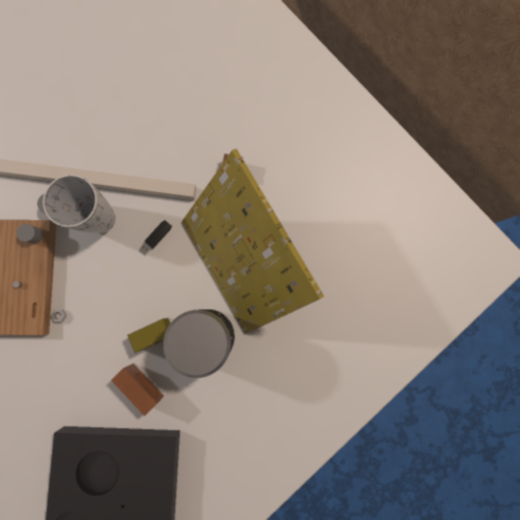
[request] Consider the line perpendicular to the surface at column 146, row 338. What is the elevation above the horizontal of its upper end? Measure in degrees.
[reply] ~90 deg
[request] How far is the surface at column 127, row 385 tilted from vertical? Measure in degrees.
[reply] ~90 deg
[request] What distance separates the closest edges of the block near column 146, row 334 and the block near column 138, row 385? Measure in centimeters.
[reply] ~2.1cm
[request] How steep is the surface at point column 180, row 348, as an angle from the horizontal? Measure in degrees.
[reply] ~0 deg
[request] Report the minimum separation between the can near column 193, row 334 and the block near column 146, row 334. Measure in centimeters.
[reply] ~0.6cm
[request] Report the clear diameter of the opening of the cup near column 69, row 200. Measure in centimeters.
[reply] ~5.9cm
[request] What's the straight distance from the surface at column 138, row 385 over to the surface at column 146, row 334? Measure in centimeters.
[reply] ~6.3cm
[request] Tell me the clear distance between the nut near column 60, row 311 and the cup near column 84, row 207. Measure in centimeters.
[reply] ~11.1cm
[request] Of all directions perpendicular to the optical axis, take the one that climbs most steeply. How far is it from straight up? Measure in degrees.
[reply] ~83 deg
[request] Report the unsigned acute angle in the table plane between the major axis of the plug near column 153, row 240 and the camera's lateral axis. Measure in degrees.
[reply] ~49 deg
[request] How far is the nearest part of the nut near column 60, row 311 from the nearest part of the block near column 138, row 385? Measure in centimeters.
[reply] ~10.7cm
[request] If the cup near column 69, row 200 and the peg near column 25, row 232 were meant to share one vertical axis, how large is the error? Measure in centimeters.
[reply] ~8.6cm
